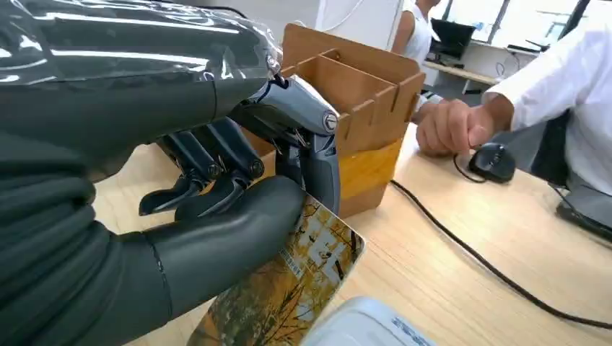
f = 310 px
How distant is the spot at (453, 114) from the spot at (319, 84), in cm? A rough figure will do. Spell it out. Twenty-three centimetres.
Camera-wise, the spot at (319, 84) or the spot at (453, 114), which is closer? The spot at (319, 84).
